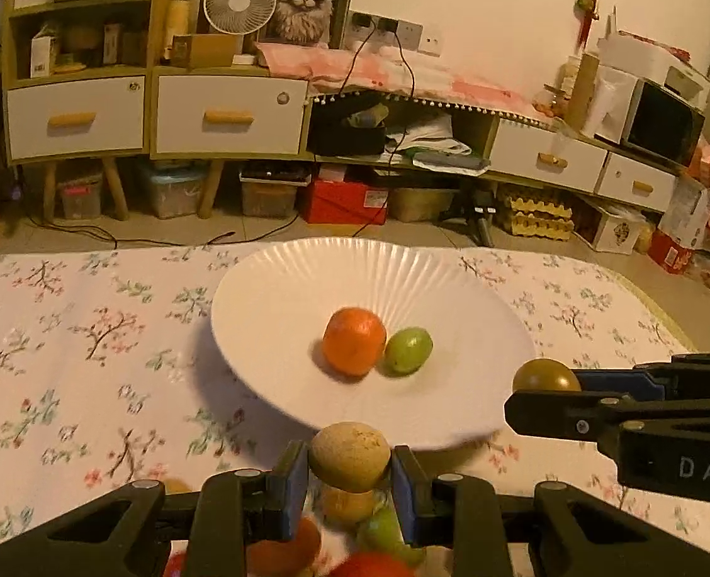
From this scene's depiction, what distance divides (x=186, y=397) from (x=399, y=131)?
1.143 m

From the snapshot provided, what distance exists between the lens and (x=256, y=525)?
0.314 ft

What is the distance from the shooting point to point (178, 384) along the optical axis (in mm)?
265

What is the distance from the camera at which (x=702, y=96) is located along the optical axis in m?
1.309

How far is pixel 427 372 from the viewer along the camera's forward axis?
0.308 metres

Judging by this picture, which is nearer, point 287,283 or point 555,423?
point 555,423

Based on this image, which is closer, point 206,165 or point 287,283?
point 287,283

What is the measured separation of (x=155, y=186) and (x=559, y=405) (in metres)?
1.171

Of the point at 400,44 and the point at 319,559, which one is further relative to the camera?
the point at 400,44

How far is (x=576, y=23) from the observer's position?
4.538 feet

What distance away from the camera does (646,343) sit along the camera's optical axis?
0.405 metres

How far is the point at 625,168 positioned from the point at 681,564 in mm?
1736

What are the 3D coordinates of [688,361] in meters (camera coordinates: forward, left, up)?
(0.171, -0.150, -0.028)

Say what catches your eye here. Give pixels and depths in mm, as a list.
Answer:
- orange fruit (354, 340): 278 mm
- green fruit (408, 349): 297 mm
- white plate (262, 319): 294 mm
- floral tablecloth (16, 370): 245 mm
- tan round fruit (350, 456): 137 mm

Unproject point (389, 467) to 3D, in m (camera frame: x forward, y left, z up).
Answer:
(0.140, -0.011, -0.056)

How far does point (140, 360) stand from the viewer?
0.909 feet

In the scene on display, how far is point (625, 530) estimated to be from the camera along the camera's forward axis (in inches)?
2.65

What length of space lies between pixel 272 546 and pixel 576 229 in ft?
5.665
